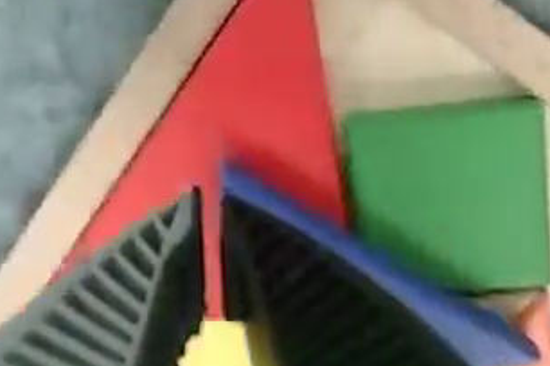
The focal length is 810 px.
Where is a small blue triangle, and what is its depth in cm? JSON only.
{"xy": [480, 336], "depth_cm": 14.4}
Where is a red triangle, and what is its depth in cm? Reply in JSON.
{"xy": [252, 110], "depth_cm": 14.7}
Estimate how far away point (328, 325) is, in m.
0.099
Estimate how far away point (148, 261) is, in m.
0.108
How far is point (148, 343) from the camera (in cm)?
9.6
